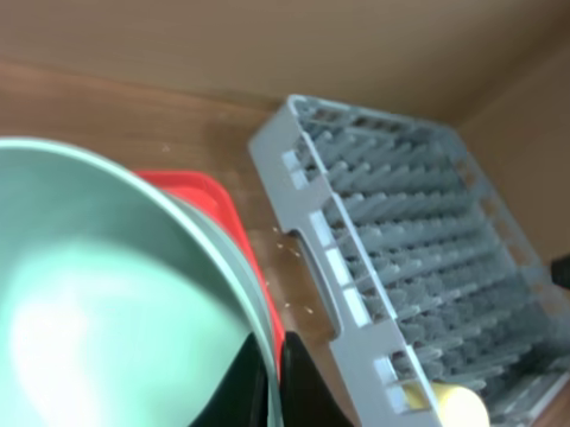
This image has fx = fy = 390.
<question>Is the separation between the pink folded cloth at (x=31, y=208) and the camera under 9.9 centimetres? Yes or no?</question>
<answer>Not in frame</answer>
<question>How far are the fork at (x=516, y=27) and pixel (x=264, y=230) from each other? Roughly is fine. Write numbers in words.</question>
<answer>Not in the image</answer>
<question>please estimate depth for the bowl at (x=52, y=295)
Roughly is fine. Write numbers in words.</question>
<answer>Thirteen centimetres</answer>
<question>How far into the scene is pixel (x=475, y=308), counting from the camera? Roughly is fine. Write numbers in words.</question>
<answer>Sixty-seven centimetres</answer>
